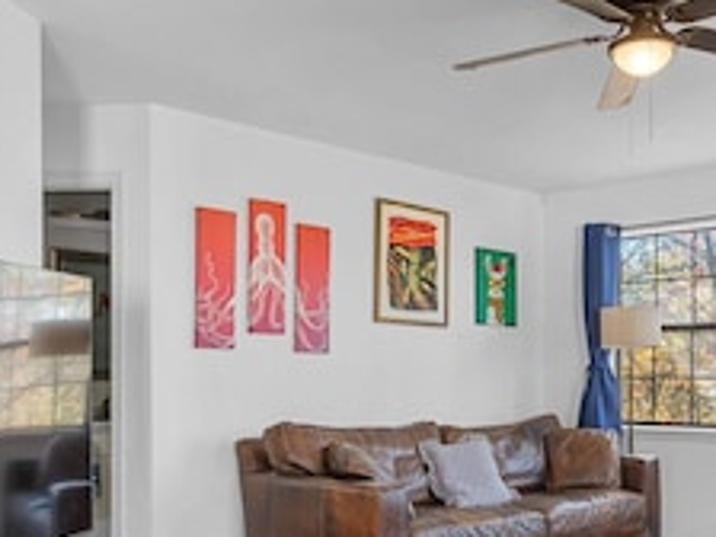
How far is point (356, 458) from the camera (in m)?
4.496
